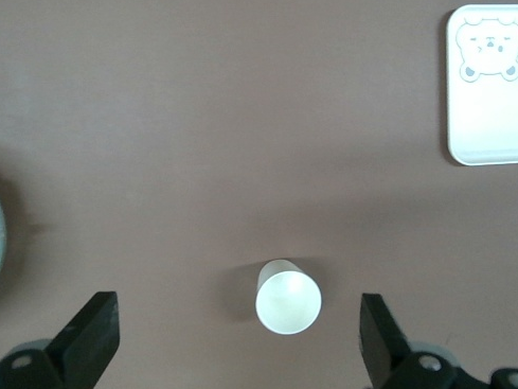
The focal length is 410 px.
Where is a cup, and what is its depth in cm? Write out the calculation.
Pixel: (288, 297)
Edges: (256, 296), (321, 296)
Apparent span = 321 - 256 = 65 px
True span ≈ 8.0 cm
Depth = focal length × true span / apparent span = 410 × 8.0 / 65 = 50.5 cm
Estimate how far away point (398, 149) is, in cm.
57.3
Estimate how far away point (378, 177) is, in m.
0.57
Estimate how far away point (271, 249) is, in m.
0.56
